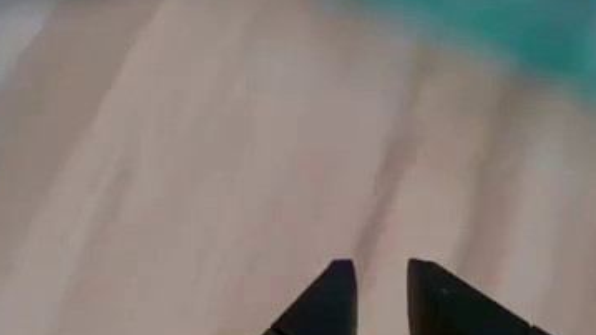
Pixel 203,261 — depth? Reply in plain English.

The depth of pixel 203,261 is 24.2 cm.

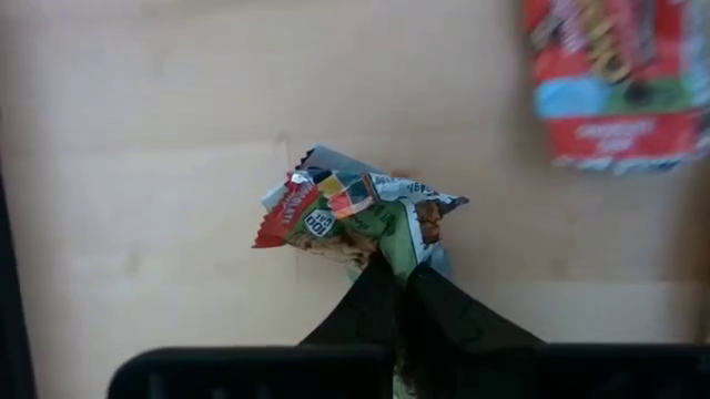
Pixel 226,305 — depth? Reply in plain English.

The depth of pixel 226,305 is 13.9 cm.

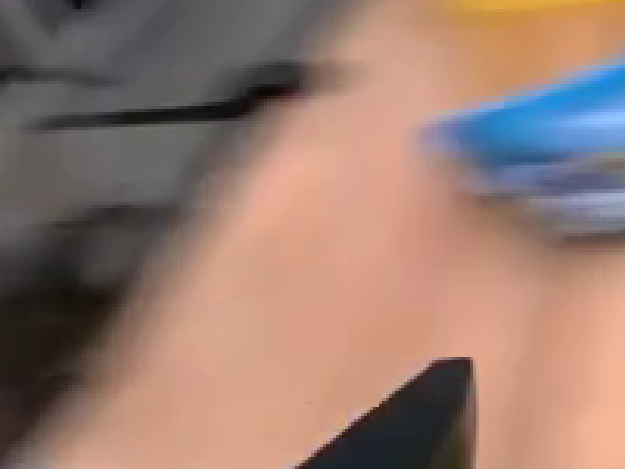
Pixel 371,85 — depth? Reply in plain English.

The depth of pixel 371,85 is 52.2 cm.

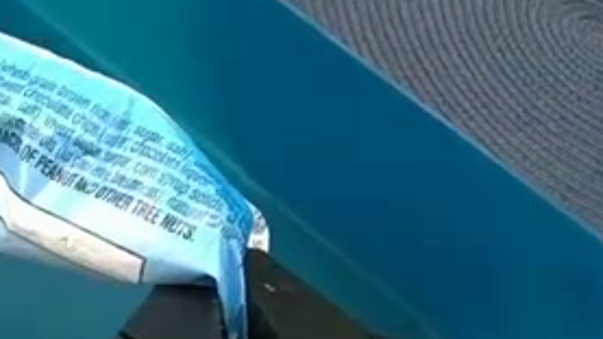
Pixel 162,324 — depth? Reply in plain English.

The depth of pixel 162,324 is 7.7 cm.

